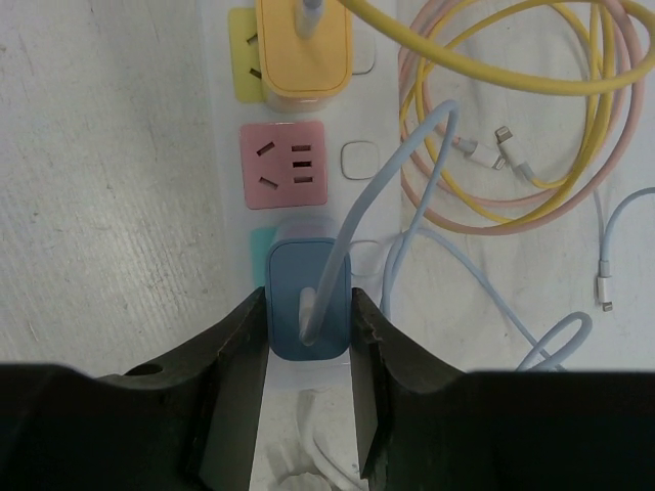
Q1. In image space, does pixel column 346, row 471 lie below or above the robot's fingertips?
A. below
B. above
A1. A. below

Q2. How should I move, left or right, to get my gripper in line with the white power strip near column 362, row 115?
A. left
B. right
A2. B. right

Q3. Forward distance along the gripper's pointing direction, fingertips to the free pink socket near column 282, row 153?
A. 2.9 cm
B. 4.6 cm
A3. B. 4.6 cm

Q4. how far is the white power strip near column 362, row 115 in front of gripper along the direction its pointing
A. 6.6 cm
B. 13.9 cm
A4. A. 6.6 cm

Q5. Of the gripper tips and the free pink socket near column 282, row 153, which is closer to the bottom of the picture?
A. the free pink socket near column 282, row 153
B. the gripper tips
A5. B. the gripper tips

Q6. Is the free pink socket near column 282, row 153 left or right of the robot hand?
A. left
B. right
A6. A. left

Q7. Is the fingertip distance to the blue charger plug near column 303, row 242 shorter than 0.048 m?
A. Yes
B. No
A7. A. Yes

